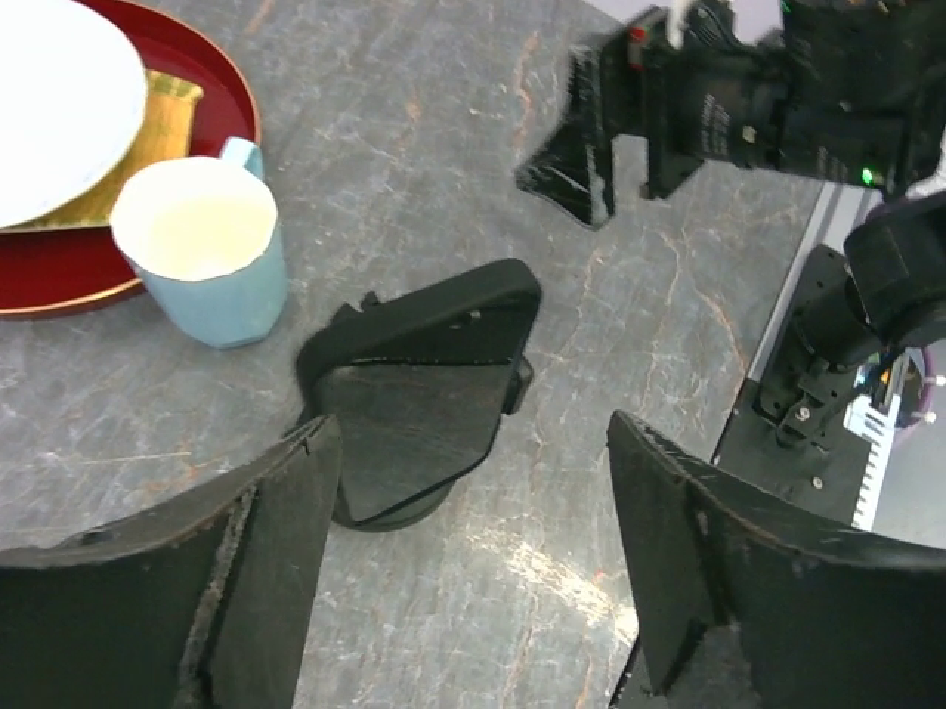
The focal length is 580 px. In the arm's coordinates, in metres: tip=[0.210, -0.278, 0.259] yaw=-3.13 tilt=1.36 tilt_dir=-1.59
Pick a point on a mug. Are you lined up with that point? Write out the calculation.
Mug: at (209, 251)
Spot straight below the gripper: (419, 561)
Offset right in the picture ≈ -0.124 m
Offset up in the picture ≈ 0.137 m
Picture right, in the arm's axes = (cos(yaw), sin(yaw)) = (cos(-3.13), sin(-3.13)) = (-1.000, -0.012)
Picture up, in the arm's axes = (-sin(yaw), cos(yaw)) = (0.012, -1.000)
Move = offset right × picture right + offset up × picture up = -0.124 × (-1.000, -0.012) + 0.137 × (0.012, -1.000) = (0.126, -0.136) m
Target = tip + move = (0.210, -0.278) + (0.126, -0.136) = (0.336, -0.414) m
Distance to move = √(0.126² + (-0.136)²) = 0.185 m
Lined up (within 0.02 m)? 0.185 ≥ 0.02, so no
